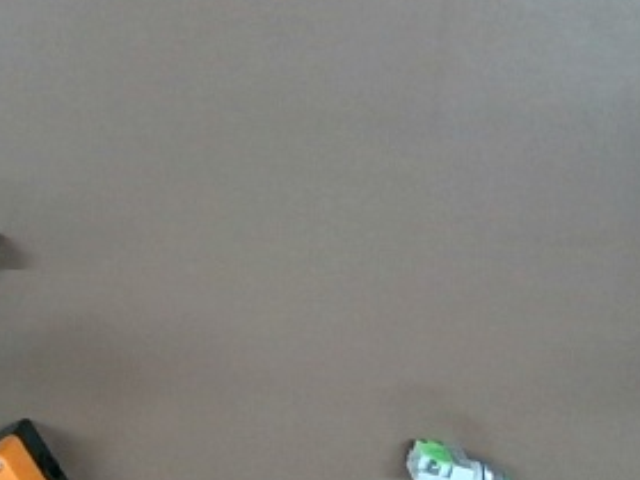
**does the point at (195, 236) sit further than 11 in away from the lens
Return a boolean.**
True

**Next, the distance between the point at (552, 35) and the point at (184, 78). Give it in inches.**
9.3 in.

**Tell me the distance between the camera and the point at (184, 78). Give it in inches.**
21.9 in.

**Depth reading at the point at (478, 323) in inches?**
23.5 in.

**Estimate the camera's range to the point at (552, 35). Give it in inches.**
22.4 in.

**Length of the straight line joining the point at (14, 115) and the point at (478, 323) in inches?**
13.0 in.

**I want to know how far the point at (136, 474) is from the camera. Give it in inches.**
23.6 in.

